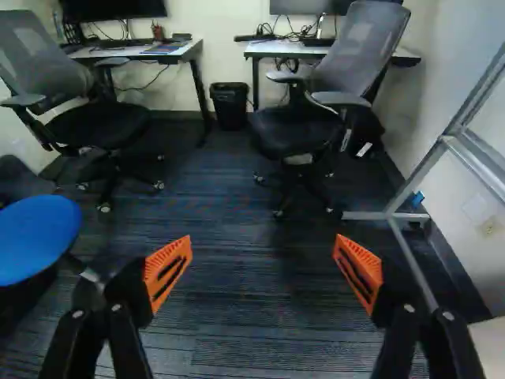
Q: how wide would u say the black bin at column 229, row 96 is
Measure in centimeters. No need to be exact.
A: Approximately 32 centimeters.
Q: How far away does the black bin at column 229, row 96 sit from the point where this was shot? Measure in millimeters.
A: Around 1785 millimeters.
